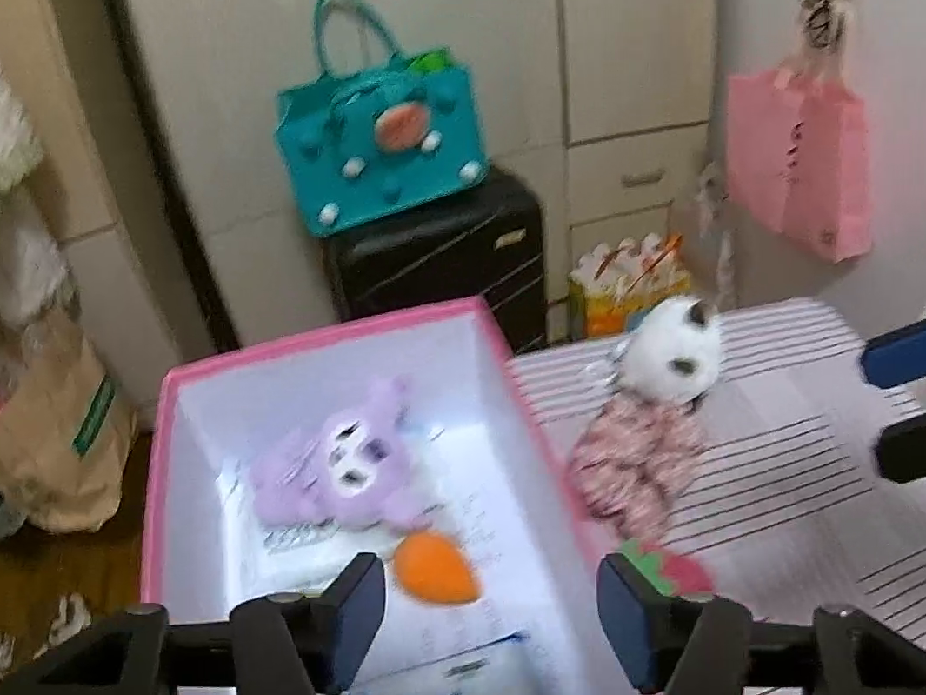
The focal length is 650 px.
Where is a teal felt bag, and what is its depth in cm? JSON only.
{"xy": [371, 143], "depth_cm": 88.6}
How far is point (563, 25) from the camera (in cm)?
101.3
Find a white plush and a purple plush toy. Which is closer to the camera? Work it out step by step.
White plush: at (671, 359), depth ~ 44.1 cm
Purple plush toy: at (352, 473), depth ~ 38.6 cm
Compare the depths: 38.6 < 44.1
Answer: purple plush toy
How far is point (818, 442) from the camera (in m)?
0.45
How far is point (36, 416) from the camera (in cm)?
91.7
